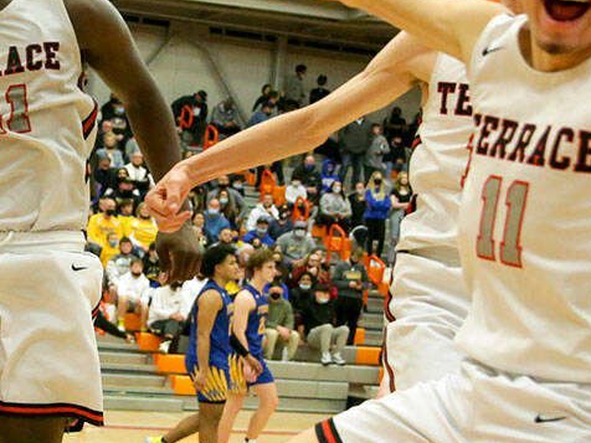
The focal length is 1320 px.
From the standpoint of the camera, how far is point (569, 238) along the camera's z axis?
2598mm

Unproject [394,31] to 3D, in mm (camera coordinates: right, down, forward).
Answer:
(1952, -3786, 26871)

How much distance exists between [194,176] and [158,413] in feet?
39.1

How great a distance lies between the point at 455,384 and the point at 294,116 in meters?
1.06

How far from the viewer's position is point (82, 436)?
12.4 meters

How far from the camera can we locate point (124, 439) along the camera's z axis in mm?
12408

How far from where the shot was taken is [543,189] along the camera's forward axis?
8.59ft

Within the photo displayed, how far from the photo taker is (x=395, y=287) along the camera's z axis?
399cm

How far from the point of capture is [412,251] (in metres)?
3.98

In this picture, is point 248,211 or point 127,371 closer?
point 127,371

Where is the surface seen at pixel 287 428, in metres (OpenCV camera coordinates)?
(-0.09, 2.32, 14.68)

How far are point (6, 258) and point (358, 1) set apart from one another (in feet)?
3.85

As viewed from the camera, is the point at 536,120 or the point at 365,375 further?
the point at 365,375

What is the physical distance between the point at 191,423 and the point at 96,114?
22.3 ft

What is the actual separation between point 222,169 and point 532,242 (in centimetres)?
117

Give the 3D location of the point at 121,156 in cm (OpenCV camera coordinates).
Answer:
(-281, -104, 2116)

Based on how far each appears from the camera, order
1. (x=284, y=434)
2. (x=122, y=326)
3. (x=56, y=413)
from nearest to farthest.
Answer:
(x=56, y=413)
(x=284, y=434)
(x=122, y=326)

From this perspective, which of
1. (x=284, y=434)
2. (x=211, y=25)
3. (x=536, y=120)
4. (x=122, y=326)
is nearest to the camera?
(x=536, y=120)

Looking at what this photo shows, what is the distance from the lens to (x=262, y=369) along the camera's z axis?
10.2 meters

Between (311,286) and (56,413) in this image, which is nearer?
(56,413)

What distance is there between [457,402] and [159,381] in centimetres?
1351

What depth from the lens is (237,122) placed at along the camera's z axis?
1018 inches

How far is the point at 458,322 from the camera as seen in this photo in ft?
12.5
